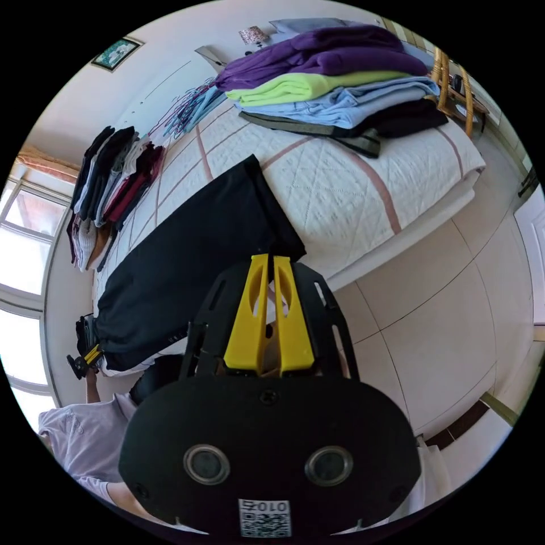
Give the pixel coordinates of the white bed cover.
352,192

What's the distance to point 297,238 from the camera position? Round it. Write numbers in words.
seventeen centimetres

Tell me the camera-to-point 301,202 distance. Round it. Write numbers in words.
seventeen centimetres

